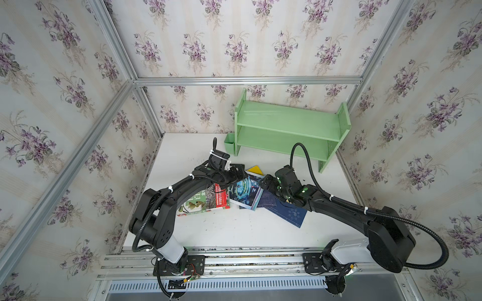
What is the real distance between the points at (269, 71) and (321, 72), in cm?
28.5
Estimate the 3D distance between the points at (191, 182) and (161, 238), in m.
0.17
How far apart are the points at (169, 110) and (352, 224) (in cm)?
111.2
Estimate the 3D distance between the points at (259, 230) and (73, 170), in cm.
73.2
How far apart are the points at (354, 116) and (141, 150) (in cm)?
127.1
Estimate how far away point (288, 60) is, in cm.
95.0
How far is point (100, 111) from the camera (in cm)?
76.0
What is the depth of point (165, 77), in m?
1.02
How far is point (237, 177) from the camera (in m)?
0.78
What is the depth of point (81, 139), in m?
0.66
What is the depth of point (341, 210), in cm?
51.2
